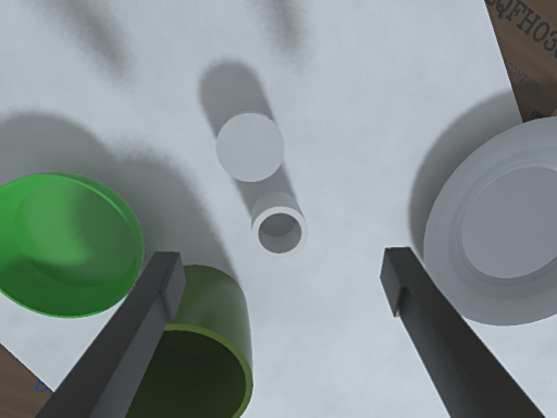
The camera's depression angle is 71 deg.
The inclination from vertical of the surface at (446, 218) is 74 deg.
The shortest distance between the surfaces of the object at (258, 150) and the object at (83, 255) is 0.058 metres.
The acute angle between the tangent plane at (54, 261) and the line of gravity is 90 deg.
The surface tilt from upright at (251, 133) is 90 deg.
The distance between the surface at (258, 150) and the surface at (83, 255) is 0.128 metres.
